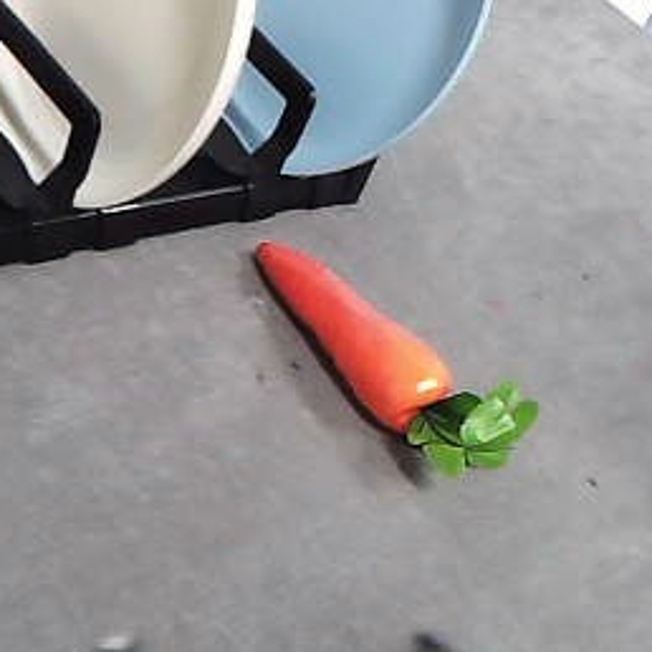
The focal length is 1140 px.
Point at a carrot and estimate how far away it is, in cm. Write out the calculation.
Location: (392, 367)
Endpoints: (286, 304), (509, 449)
Apparent size = √((509 − 286)² + (449 − 304)²) = 266 px
Physical size ≈ 13.8 cm
Depth = focal length × physical size / apparent size = 1140 × 13.8 / 266 = 59.1 cm
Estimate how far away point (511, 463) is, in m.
0.585
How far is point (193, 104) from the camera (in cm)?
50.7
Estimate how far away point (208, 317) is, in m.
0.579
